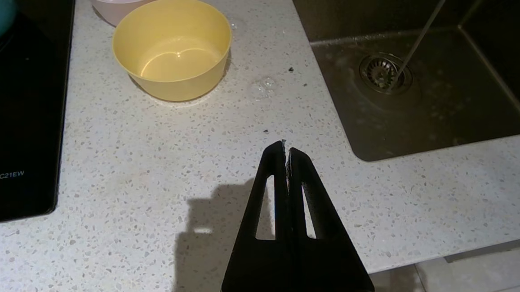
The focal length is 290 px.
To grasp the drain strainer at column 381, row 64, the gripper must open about 11.5 cm.
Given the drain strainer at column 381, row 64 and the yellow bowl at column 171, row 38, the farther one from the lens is the drain strainer.
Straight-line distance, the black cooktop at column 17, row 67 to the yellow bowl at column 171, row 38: 17.7 cm.
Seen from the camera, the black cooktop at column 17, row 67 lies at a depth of 33.3 cm.
